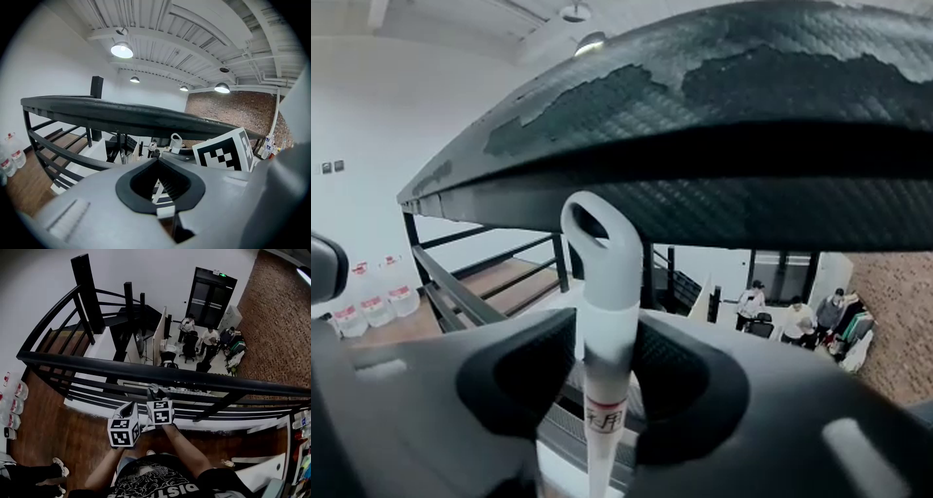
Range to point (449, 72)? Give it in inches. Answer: 44
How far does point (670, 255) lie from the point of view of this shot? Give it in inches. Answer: 170
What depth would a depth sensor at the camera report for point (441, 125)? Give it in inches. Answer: 51
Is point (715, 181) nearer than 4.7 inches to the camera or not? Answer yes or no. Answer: yes
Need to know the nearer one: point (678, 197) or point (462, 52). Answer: point (678, 197)
